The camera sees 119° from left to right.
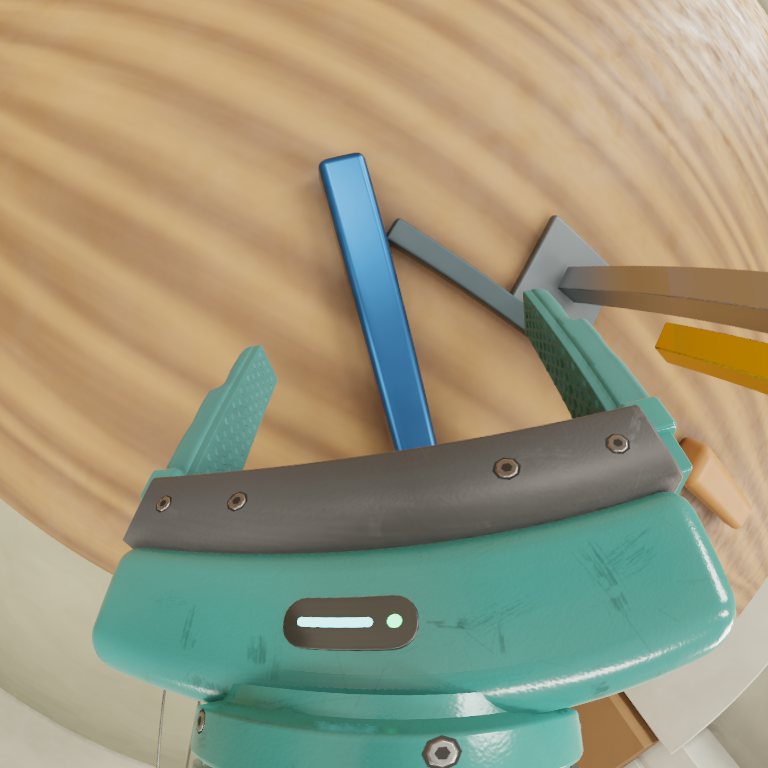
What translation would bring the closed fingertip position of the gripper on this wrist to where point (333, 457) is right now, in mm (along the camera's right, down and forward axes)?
(-36, 67, 83)

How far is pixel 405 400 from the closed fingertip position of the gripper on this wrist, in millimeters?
63

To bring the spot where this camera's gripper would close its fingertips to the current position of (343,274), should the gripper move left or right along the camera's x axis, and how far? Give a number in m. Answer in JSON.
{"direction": "left", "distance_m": 0.027}

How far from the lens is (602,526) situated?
44 mm

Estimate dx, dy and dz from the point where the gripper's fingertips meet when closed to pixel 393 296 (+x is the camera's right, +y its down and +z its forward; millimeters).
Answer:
(2, -26, 40)

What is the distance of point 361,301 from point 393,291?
1.8cm

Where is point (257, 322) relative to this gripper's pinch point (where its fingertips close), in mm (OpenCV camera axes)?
(-77, -16, 54)

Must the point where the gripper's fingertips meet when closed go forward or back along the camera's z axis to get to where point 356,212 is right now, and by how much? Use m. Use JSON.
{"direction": "forward", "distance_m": 0.025}

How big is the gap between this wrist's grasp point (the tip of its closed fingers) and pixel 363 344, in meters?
0.07

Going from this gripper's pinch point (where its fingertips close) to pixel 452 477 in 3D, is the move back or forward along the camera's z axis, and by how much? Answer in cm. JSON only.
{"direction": "back", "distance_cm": 9.2}

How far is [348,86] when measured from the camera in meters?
0.18

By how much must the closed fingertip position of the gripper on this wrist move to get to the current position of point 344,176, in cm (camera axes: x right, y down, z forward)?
(-2.4, -8.8, 1.9)

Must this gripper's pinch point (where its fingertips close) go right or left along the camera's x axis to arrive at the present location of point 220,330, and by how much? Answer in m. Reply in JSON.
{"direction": "left", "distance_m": 0.100}

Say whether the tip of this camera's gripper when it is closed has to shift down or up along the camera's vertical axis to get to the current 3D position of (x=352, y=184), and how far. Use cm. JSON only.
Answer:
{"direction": "up", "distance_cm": 8.4}

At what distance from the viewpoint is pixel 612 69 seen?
0.19 meters

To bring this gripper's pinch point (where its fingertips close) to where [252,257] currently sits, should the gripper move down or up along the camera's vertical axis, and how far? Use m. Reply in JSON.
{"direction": "up", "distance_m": 0.053}

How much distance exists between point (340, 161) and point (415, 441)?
0.530 feet

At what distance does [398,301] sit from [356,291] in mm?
23

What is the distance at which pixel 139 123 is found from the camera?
0.518 ft

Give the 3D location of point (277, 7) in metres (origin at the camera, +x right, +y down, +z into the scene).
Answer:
(-0.072, -0.253, 0.149)
